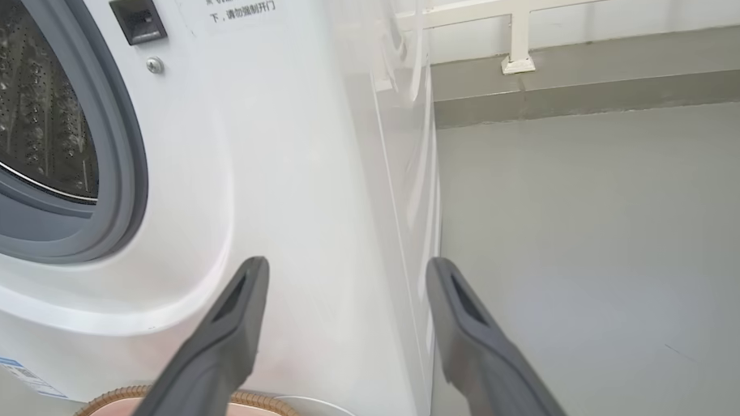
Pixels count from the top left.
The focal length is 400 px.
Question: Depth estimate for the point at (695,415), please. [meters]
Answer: approximately 0.430 m

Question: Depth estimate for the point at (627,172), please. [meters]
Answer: approximately 0.796 m

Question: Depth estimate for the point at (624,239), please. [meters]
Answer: approximately 0.658 m

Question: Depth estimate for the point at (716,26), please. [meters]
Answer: approximately 1.079 m

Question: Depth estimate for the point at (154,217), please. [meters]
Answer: approximately 0.276 m

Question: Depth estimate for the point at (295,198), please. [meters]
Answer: approximately 0.216 m

